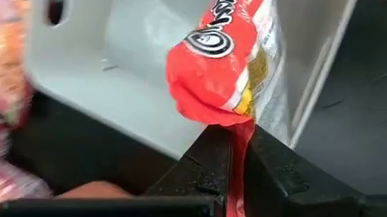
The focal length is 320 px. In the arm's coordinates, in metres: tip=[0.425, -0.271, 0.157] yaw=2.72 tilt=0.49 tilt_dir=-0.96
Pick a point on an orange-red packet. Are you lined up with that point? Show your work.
Orange-red packet: pixel (231, 53)
Going straight down, the gripper lands at: (299, 87)
Gap right in the picture ≈ 0.003 m
Gap up in the picture ≈ 0.029 m
Picture right, in the arm's axes = (cos(yaw), sin(yaw)) = (cos(2.72), sin(2.72)) = (-0.912, 0.409)
Picture up, in the arm's axes = (-sin(yaw), cos(yaw)) = (-0.409, -0.912)
Move = gap right · picture right + gap up · picture up = 0.003 · (-0.912, 0.409) + 0.029 · (-0.409, -0.912) = (-0.015, -0.025) m
New position = tip + move = (0.425, -0.271) + (-0.015, -0.025) = (0.410, -0.296) m
Length of the move = √((-0.015)² + (-0.025)²) = 0.029 m
Lined up (within 0.02 m)? 0.029 ≥ 0.02, so no
